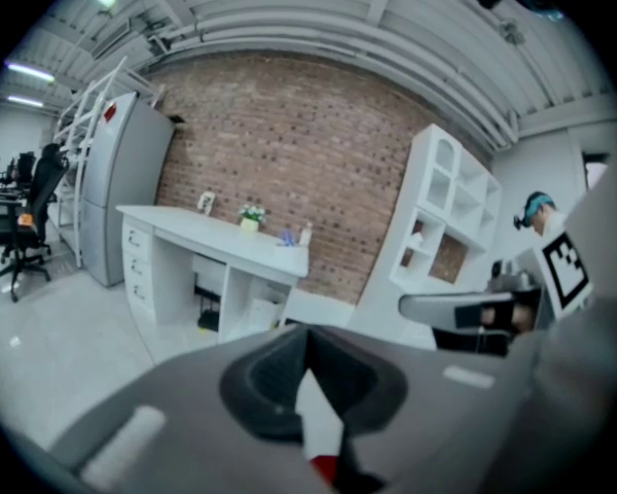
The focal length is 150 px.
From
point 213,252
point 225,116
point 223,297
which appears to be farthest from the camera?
point 225,116

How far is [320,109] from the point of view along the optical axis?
1.02 m

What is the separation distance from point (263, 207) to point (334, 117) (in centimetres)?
92.9

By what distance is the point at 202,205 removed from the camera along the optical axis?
1045 mm

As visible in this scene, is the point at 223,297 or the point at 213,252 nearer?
the point at 213,252

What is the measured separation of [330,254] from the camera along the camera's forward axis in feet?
4.04

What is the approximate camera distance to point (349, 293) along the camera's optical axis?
1.30 m

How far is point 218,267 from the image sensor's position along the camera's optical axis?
1103 millimetres

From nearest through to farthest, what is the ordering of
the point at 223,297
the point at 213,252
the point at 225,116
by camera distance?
1. the point at 213,252
2. the point at 223,297
3. the point at 225,116

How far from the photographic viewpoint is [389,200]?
1.16 m

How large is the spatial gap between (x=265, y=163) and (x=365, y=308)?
4.459ft

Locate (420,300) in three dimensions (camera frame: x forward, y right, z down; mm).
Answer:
(122, 103, 49)

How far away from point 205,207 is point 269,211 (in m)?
0.52

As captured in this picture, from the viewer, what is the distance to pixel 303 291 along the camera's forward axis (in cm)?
127.4

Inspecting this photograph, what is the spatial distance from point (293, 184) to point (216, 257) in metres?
0.79

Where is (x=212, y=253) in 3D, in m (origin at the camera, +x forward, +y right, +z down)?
(0.602, -0.413, 0.028)

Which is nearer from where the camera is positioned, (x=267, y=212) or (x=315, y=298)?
(x=267, y=212)

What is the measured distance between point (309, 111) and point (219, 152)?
80.2 cm

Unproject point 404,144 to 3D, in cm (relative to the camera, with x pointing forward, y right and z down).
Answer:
(107.3, 82.7, -88.1)

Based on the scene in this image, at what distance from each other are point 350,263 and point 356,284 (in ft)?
0.65

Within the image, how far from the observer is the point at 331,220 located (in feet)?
3.88

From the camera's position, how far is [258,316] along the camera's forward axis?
93.4 cm
